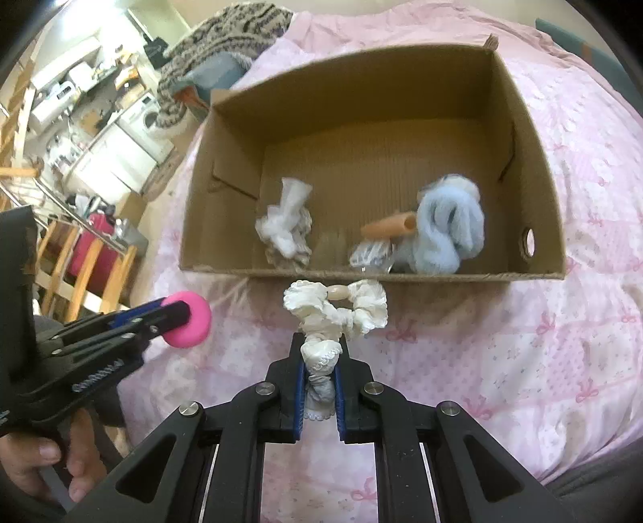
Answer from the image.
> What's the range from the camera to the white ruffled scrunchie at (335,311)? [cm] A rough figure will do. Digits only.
11
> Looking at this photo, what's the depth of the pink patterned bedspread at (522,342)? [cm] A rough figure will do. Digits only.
14
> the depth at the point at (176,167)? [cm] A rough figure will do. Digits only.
188
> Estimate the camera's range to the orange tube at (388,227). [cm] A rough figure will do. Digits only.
17
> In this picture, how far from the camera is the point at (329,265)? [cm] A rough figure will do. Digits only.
23
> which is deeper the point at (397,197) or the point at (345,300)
point at (397,197)
